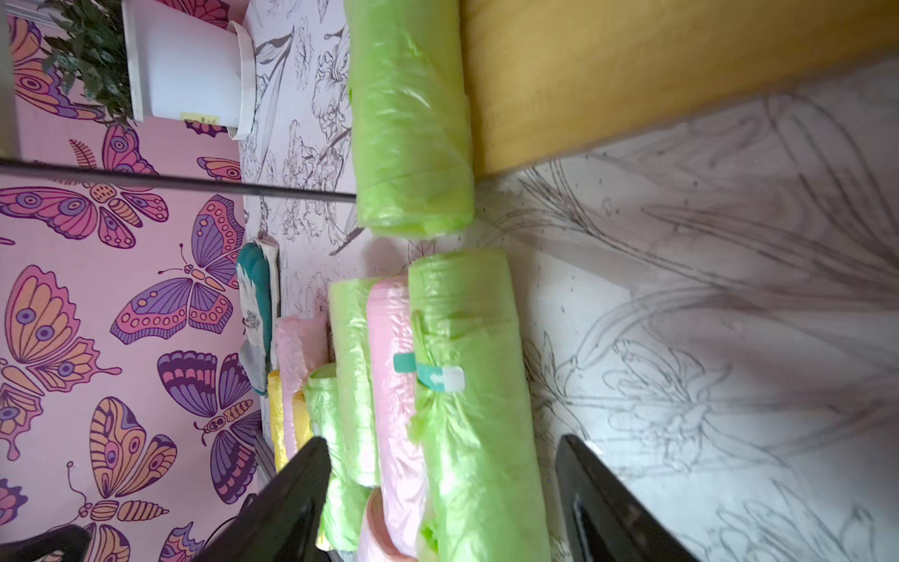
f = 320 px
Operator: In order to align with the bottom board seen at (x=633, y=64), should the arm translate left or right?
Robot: right
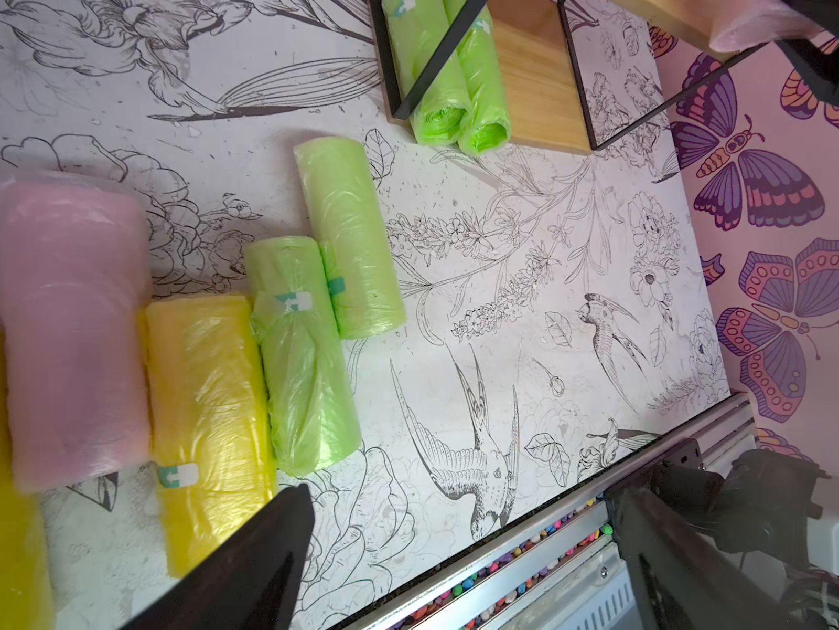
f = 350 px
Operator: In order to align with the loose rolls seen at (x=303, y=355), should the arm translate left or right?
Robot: left
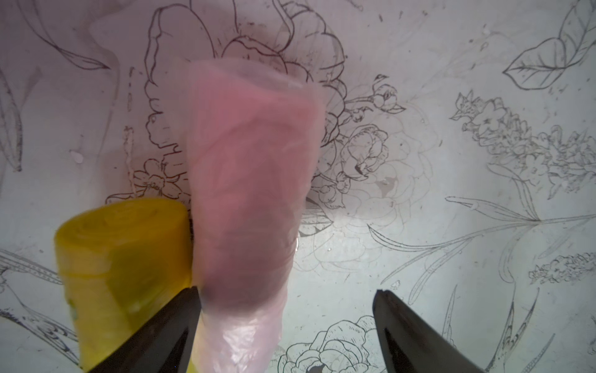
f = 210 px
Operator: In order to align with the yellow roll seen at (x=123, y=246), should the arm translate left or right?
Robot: left
